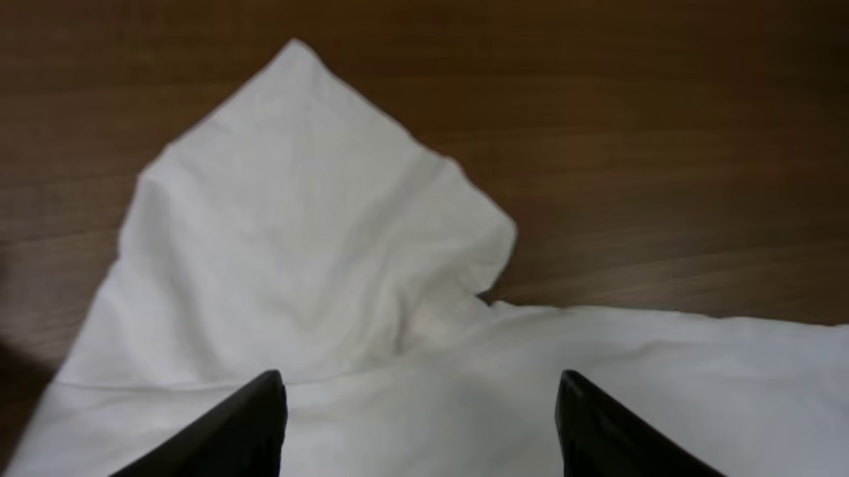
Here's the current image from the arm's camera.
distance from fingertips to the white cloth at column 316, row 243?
15.4 centimetres
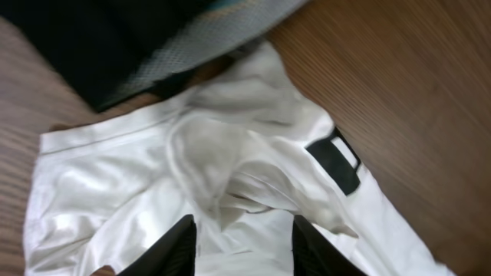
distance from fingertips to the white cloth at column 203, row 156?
10.2 centimetres
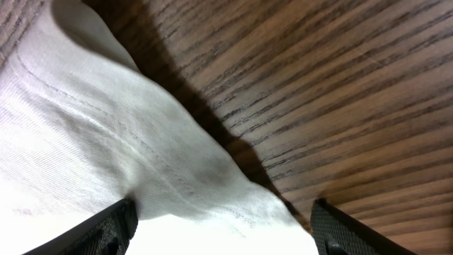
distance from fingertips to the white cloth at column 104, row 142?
5.3 centimetres
